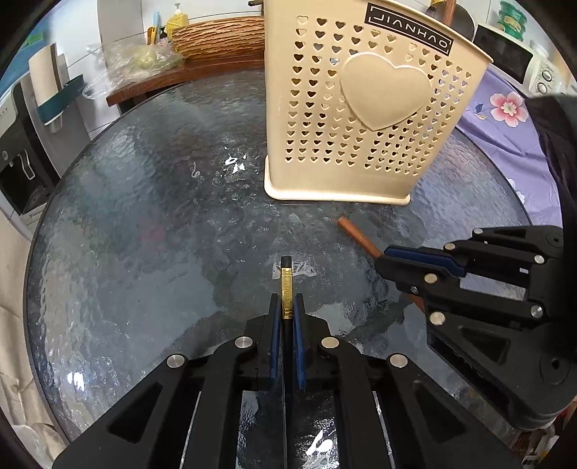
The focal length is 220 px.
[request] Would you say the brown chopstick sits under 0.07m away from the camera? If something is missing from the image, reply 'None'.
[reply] no
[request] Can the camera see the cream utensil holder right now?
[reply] yes
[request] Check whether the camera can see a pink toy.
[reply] no
